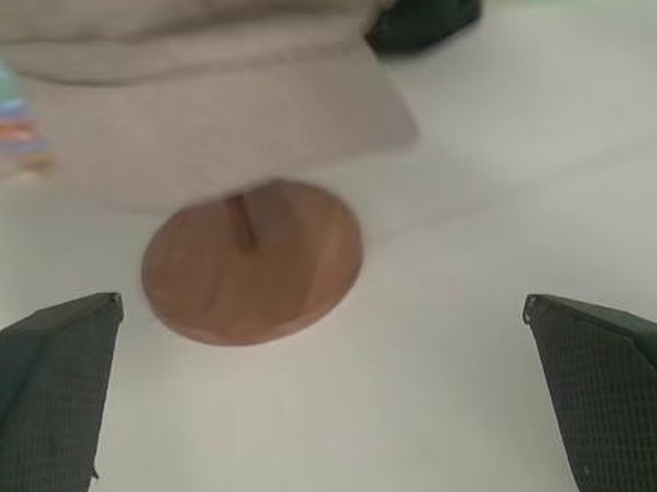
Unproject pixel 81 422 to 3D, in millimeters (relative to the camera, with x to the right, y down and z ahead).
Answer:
(-33, 24, 78)

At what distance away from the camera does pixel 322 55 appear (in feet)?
0.872

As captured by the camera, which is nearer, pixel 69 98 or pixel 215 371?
pixel 69 98

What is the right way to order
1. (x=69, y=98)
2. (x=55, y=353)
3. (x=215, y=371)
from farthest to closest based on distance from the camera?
(x=215, y=371)
(x=69, y=98)
(x=55, y=353)

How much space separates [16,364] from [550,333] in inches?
3.08

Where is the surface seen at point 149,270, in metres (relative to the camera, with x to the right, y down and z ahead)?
(-0.114, 0.016, 0.377)

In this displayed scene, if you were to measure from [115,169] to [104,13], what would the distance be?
2.35 inches

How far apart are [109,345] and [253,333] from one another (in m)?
0.249

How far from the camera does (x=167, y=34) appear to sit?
230mm

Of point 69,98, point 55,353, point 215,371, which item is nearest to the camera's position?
point 55,353

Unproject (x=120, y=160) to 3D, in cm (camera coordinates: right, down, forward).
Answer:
(-8.4, -3.5, 23.9)

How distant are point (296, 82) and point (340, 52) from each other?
2.8 cm

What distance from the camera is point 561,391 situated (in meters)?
0.096

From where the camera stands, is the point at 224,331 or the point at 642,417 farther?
the point at 224,331

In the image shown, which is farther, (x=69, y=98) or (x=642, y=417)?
(x=69, y=98)

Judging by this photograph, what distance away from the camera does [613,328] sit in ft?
0.273

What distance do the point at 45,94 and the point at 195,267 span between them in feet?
0.516

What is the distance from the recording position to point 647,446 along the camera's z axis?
75mm

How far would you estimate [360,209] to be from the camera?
0.421m

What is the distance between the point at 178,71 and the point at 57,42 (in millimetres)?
47

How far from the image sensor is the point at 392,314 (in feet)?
1.148

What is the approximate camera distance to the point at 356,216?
41.4 cm

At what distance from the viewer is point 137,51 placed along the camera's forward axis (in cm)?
23.3
